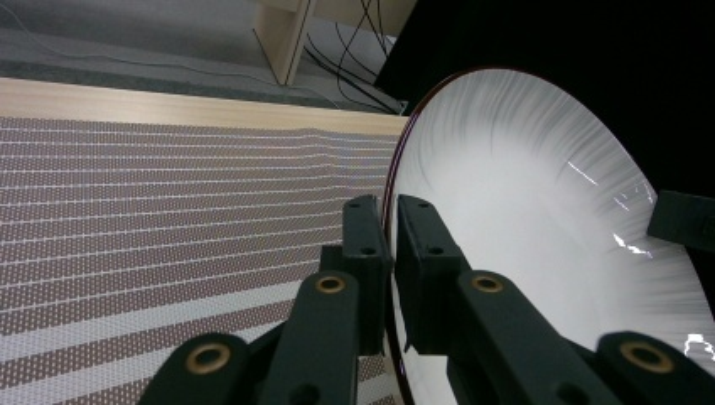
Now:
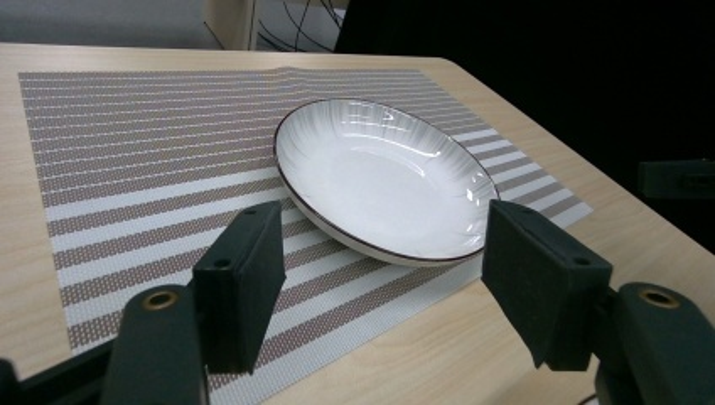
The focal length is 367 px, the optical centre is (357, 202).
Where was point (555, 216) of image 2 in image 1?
hidden
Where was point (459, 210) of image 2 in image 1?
hidden
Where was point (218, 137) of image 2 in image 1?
[196, 232]
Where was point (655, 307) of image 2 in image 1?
on the gripper
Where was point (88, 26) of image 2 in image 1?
[140, 19]
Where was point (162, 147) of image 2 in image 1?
[115, 246]
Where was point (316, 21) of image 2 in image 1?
[364, 42]
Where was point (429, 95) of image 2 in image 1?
hidden
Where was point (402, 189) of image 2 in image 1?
hidden
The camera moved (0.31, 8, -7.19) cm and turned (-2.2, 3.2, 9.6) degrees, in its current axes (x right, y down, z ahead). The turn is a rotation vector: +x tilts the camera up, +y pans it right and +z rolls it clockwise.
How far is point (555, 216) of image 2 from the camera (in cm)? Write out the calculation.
Match in image 1: hidden, so can't triangulate
Estimated depth ~ 36.4 cm
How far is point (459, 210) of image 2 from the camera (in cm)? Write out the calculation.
Match in image 1: hidden, so can't triangulate
Estimated depth ~ 30.7 cm
